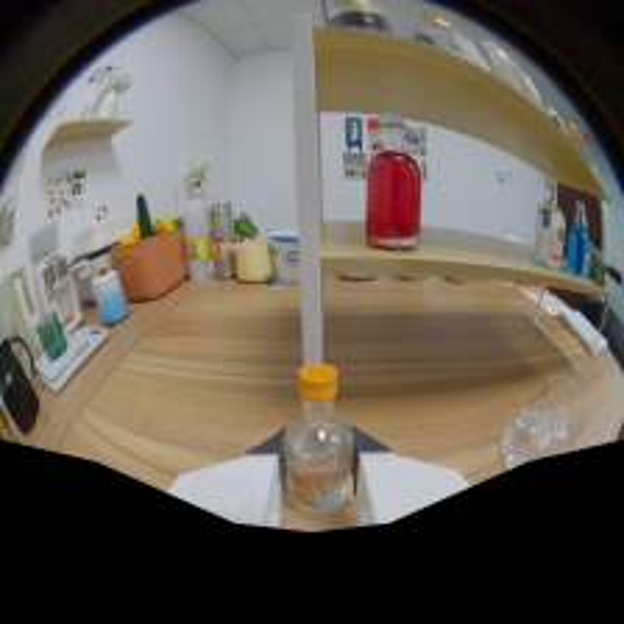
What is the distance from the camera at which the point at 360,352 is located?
1.039 feet

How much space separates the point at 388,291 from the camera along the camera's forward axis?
1.655 ft

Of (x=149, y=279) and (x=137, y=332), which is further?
(x=149, y=279)

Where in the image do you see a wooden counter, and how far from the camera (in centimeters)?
[419,349], 31.5 centimeters

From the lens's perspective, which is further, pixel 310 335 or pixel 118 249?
pixel 118 249

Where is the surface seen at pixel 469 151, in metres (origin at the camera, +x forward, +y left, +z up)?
(1.428, -1.404, 1.449)

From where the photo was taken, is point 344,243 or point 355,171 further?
point 355,171

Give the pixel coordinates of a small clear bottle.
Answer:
[318, 458]

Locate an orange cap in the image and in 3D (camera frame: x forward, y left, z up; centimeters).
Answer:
(318, 380), at (9.1, -0.3, -2.6)

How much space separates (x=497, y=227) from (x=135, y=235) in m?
2.64

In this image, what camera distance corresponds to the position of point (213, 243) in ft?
1.82

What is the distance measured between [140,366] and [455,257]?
395mm

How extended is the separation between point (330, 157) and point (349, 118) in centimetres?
40.4

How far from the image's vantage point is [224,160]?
5.083 feet

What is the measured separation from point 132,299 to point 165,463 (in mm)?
501

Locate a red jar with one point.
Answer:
(394, 199)

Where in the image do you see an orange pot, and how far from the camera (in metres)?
(151,263), 0.461 metres

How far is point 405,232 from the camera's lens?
14.2 centimetres

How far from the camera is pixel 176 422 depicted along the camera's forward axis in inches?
8.22

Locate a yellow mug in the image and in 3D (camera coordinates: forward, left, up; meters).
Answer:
[252,260], at (0.535, 0.137, 0.121)

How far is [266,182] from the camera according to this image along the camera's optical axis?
171.9 centimetres

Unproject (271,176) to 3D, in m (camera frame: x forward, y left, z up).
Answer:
(1.698, 0.322, 1.087)

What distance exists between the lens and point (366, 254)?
138 millimetres
